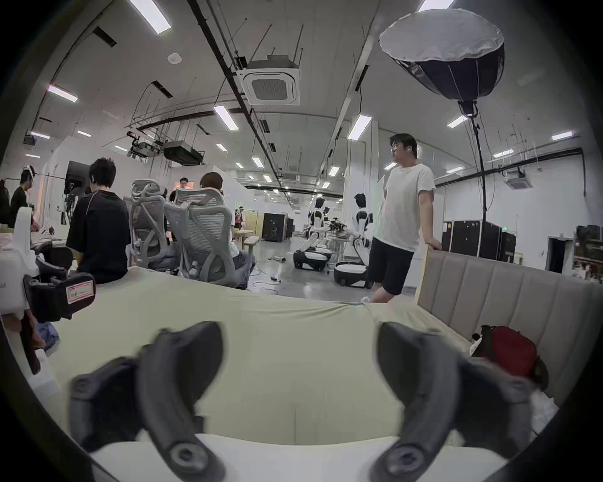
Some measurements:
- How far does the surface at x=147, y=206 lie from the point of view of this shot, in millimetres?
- I'd estimate 1087 millimetres.
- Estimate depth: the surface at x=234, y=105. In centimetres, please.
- Close to 388.6 centimetres.
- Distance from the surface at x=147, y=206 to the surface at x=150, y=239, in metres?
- Estimated: 0.288 metres.
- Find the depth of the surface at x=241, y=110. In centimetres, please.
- It's about 348.3 centimetres away.
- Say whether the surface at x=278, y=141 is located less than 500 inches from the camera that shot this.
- yes
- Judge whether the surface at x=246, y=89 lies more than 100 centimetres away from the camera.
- yes
